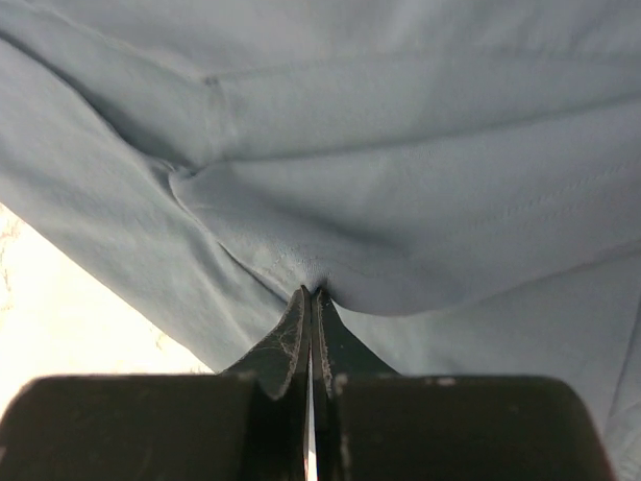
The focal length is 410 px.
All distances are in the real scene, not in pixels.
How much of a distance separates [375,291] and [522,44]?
10.8 cm

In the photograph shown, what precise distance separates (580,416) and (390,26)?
0.528 ft

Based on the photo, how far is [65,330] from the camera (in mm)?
318

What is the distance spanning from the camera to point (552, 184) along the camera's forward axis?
14.7 centimetres

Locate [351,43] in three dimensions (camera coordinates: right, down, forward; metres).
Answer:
(0.013, -0.081, 0.167)

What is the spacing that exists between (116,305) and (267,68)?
0.641 ft

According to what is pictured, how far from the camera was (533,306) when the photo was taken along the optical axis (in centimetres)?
16.1

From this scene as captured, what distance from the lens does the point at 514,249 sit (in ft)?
0.514

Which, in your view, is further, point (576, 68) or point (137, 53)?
point (137, 53)

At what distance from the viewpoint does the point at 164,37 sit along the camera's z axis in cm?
20.5

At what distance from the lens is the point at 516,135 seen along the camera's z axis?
0.149 metres

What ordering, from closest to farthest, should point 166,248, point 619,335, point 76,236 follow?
point 619,335
point 166,248
point 76,236

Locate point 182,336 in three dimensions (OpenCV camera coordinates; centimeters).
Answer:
(-8.4, 5.9, 24.7)

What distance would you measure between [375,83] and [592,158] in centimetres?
8.4

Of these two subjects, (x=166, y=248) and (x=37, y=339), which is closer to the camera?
(x=166, y=248)

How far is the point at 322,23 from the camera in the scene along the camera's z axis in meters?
0.170

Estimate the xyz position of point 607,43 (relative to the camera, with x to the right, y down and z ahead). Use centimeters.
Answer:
(9.3, -6.4, 13.2)

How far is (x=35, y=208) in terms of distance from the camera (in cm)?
27.7

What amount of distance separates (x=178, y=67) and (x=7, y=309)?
0.290m

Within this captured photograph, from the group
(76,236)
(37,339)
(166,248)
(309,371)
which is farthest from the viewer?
(37,339)

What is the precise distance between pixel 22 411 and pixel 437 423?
0.033m

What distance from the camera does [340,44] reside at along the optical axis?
0.169 meters

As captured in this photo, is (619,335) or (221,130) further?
(221,130)
